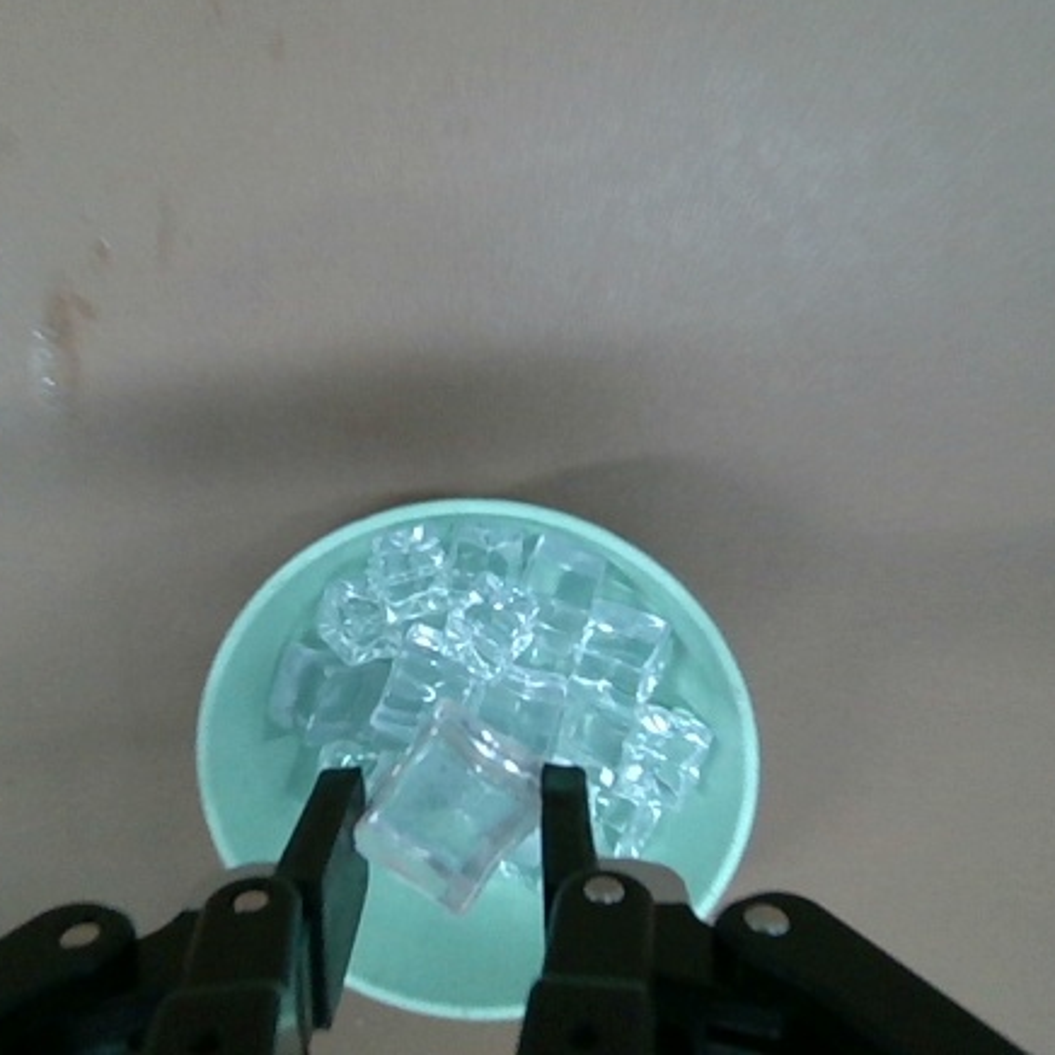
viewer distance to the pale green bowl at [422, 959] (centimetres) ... 25
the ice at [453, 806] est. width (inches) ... 1
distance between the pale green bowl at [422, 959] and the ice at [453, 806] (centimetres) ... 12
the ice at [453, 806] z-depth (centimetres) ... 16
